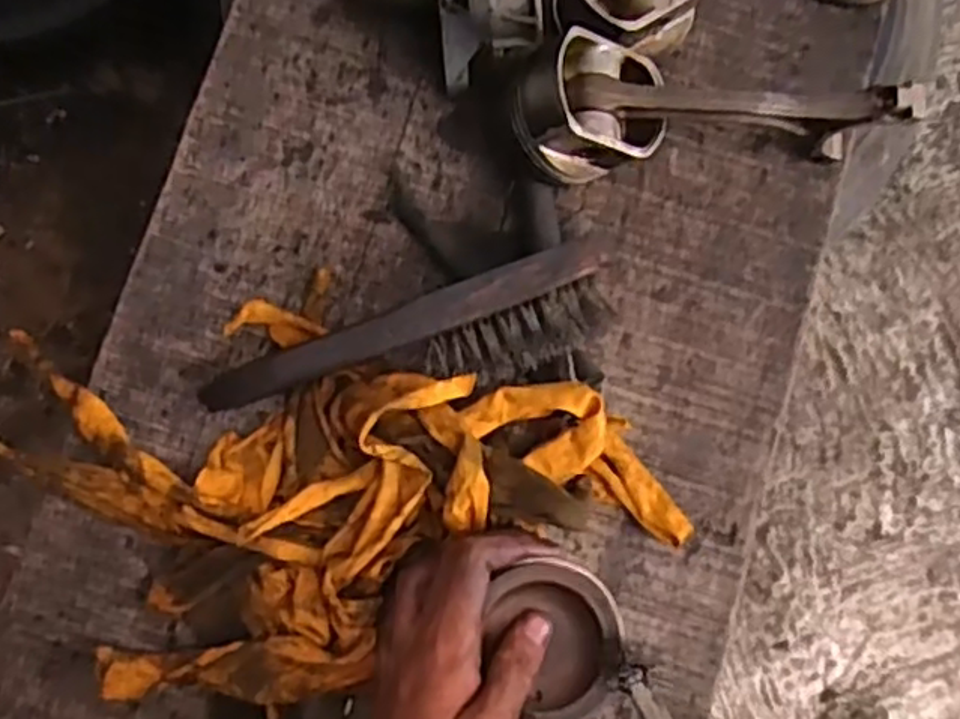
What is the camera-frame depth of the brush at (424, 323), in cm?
43.6
